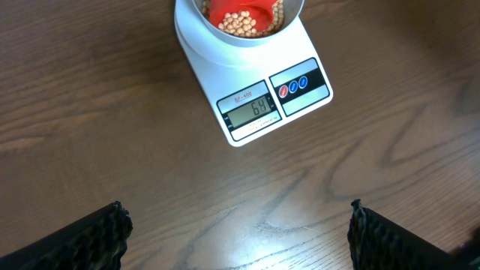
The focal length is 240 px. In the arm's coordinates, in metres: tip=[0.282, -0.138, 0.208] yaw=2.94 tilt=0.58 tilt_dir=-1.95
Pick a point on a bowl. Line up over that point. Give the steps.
Bowl: at (234, 41)
Where the gripper would land: (221, 180)
Error right in the picture ≈ 0.007 m
Error up in the picture ≈ 0.145 m
Picture right, in the arm's axes = (cos(yaw), sin(yaw)) = (cos(2.94), sin(2.94)) = (-0.980, 0.200)
Picture up, in the arm's axes = (-sin(yaw), cos(yaw)) = (-0.200, -0.980)
Move = error right · picture right + error up · picture up = 0.007 · (-0.980, 0.200) + 0.145 · (-0.200, -0.980) = (-0.036, -0.141) m
New position = tip + move = (0.282, -0.138) + (-0.036, -0.141) = (0.246, -0.279) m
Length of the move = √((-0.036)² + (-0.141)²) = 0.146 m
Lined up before moving (within 0.02 m)? 0.146 ≥ 0.02, so no
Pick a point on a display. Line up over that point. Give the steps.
Display: at (256, 108)
Where the gripper would land: (221, 180)
Error right in the picture ≈ 0.040 m
Error up in the picture ≈ 0.090 m
Picture right, in the arm's axes = (cos(yaw), sin(yaw)) = (cos(2.94), sin(2.94)) = (-0.980, 0.200)
Picture up, in the arm's axes = (-sin(yaw), cos(yaw)) = (-0.200, -0.980)
Move = error right · picture right + error up · picture up = 0.040 · (-0.980, 0.200) + 0.090 · (-0.200, -0.980) = (-0.057, -0.080) m
New position = tip + move = (0.282, -0.138) + (-0.057, -0.080) = (0.225, -0.218) m
Length of the move = √((-0.057)² + (-0.080)²) = 0.098 m
Lined up before moving (within 0.02 m)? 0.098 ≥ 0.02, so no
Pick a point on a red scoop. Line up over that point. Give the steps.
Red scoop: at (265, 19)
Where the gripper would land: (221, 180)
Error right in the picture ≈ 0.044 m
Error up in the picture ≈ 0.185 m
Picture right, in the arm's axes = (cos(yaw), sin(yaw)) = (cos(2.94), sin(2.94)) = (-0.980, 0.200)
Picture up, in the arm's axes = (-sin(yaw), cos(yaw)) = (-0.200, -0.980)
Move = error right · picture right + error up · picture up = 0.044 · (-0.980, 0.200) + 0.185 · (-0.200, -0.980) = (-0.080, -0.172) m
New position = tip + move = (0.282, -0.138) + (-0.080, -0.172) = (0.202, -0.310) m
Length of the move = √((-0.080)² + (-0.172)²) = 0.190 m
Lined up before moving (within 0.02 m)? 0.190 ≥ 0.02, so no
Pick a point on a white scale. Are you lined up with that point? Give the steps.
White scale: at (264, 81)
Where the gripper would land: (221, 180)
Error right in the picture ≈ 0.049 m
Error up in the picture ≈ 0.123 m
Picture right, in the arm's axes = (cos(yaw), sin(yaw)) = (cos(2.94), sin(2.94)) = (-0.980, 0.200)
Picture up, in the arm's axes = (-sin(yaw), cos(yaw)) = (-0.200, -0.980)
Move = error right · picture right + error up · picture up = 0.049 · (-0.980, 0.200) + 0.123 · (-0.200, -0.980) = (-0.073, -0.111) m
New position = tip + move = (0.282, -0.138) + (-0.073, -0.111) = (0.209, -0.249) m
Length of the move = √((-0.073)² + (-0.111)²) = 0.133 m
Lined up (within 0.02 m)? 0.133 ≥ 0.02, so no
